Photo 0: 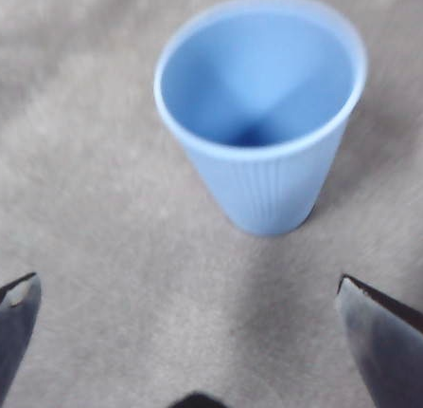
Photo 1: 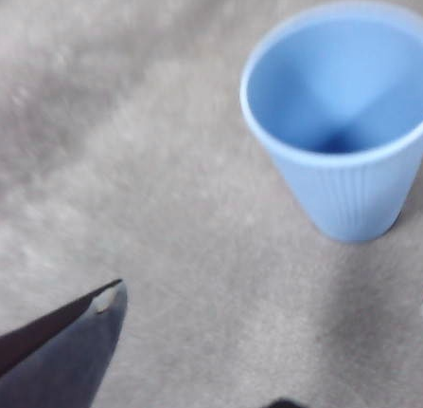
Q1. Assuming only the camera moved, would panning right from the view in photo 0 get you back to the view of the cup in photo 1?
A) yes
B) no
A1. B

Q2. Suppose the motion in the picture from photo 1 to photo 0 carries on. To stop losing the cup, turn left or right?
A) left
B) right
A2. A

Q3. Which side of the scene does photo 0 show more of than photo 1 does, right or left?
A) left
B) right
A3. B

